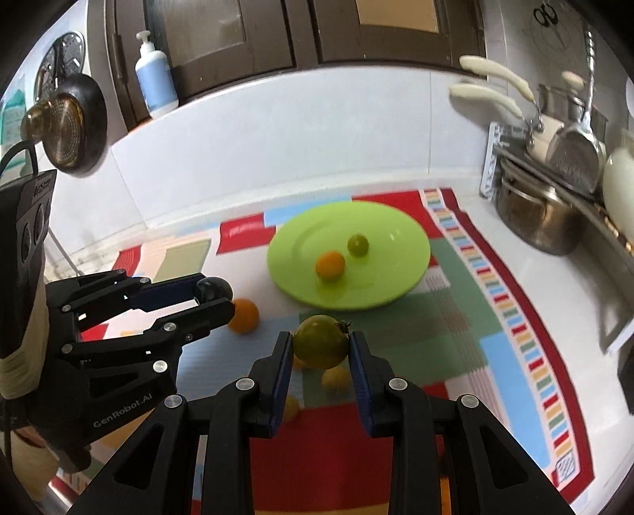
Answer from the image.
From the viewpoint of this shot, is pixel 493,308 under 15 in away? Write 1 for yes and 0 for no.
1

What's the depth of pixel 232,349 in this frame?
Approx. 24.8 cm

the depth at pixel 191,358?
Approx. 24.2 cm

